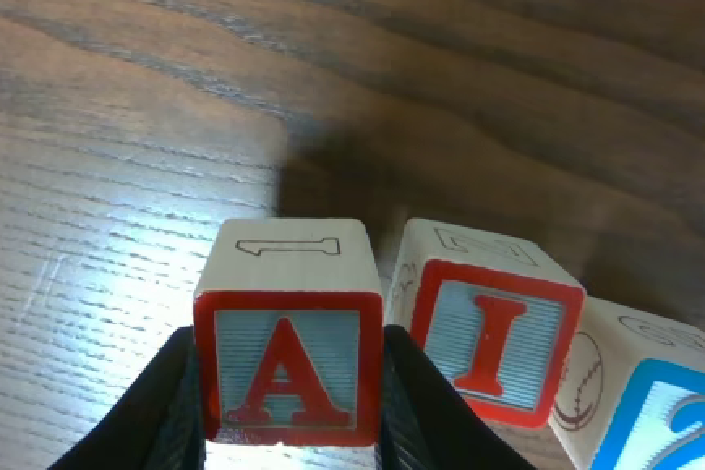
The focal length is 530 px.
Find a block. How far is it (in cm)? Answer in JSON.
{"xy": [289, 302], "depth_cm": 8.1}
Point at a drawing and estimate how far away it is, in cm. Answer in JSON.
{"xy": [328, 243], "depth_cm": 9.8}
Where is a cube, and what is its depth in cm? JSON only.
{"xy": [666, 404], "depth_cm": 9.5}
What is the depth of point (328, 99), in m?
0.125
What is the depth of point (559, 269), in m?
0.103
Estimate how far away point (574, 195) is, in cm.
12.1
